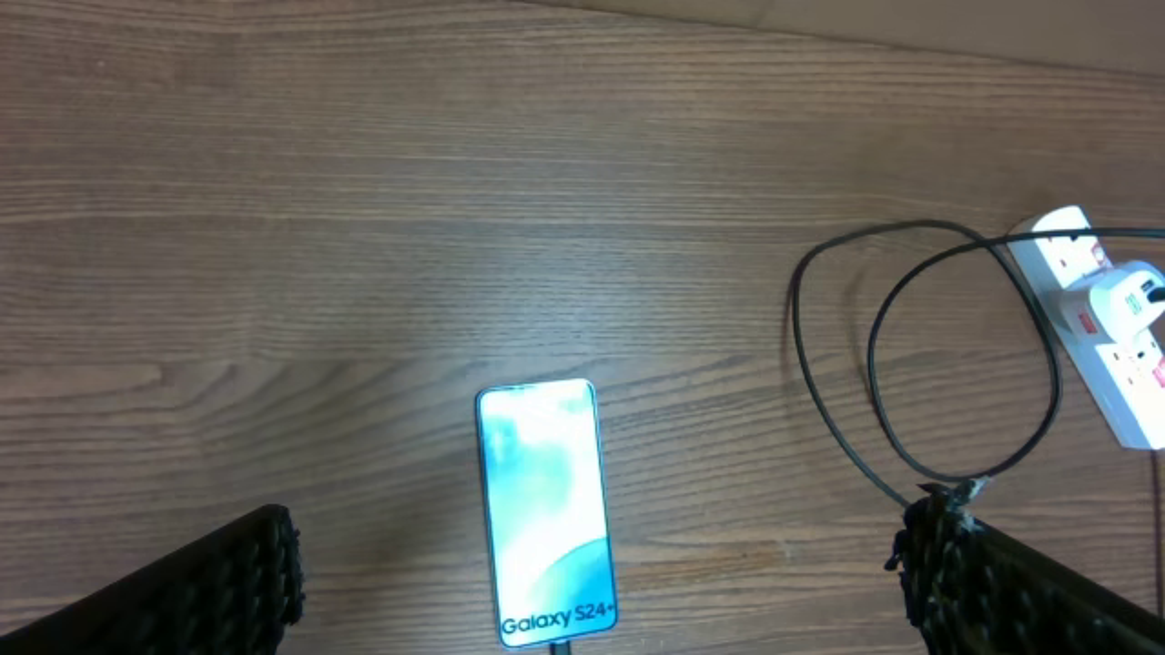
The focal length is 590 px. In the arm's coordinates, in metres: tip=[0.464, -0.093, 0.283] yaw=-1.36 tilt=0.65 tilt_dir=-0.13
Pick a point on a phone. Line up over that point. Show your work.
Phone: pixel (552, 557)
Going straight down, the gripper lands at: (469, 448)
Error right in the picture: about 0.053 m
Error up in the picture: about -0.067 m
Picture right, in the arm's axes = (cos(yaw), sin(yaw)) = (cos(-1.36), sin(-1.36)) = (0.209, -0.978)
Picture up, in the arm's axes = (-sin(yaw), cos(yaw)) = (0.978, 0.209)
Move = error right * picture right + error up * picture up = 0.053 * (0.209, -0.978) + (-0.067) * (0.978, 0.209) = (-0.054, -0.066) m
Target = tip + move = (0.464, -0.093) + (-0.054, -0.066) = (0.410, -0.159) m
Distance to move = sqrt((-0.054)^2 + (-0.066)^2) = 0.085 m
Lined up already (within 0.02 m)? 0.085 >= 0.02, so no
